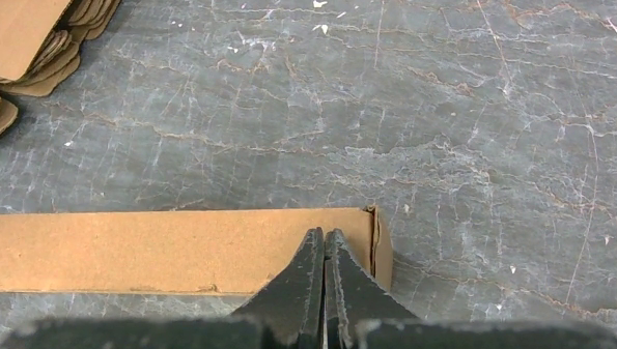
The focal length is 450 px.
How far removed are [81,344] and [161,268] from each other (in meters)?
0.14

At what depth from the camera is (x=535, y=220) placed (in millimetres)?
266

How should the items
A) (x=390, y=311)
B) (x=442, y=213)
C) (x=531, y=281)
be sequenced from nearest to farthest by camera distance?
(x=390, y=311)
(x=531, y=281)
(x=442, y=213)

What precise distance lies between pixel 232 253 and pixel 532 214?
0.20 metres

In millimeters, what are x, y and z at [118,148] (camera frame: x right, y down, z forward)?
(-145, -20, 351)

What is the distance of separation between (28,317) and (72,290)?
7.51 inches

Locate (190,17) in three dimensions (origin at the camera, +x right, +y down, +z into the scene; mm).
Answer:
(-99, -132, 384)

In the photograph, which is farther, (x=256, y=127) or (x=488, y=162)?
(x=256, y=127)

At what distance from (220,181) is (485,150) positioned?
0.599 ft

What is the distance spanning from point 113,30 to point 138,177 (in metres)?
0.15

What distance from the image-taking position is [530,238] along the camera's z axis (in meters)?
0.26

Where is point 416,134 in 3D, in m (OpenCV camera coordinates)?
(0.074, -0.027, 0.303)

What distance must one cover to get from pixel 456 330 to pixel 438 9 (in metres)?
0.34

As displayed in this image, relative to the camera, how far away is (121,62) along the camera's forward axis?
382mm

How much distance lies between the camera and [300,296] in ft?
0.29

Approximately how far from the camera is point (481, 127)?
29.5cm

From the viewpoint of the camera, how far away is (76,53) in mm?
385

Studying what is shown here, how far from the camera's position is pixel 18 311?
31.9 cm

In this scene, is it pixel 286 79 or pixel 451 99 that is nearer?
pixel 451 99

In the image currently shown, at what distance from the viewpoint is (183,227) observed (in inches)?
6.60

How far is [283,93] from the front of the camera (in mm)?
337

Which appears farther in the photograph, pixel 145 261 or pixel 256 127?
pixel 256 127

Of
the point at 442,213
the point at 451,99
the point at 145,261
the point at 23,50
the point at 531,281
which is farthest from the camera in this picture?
the point at 23,50
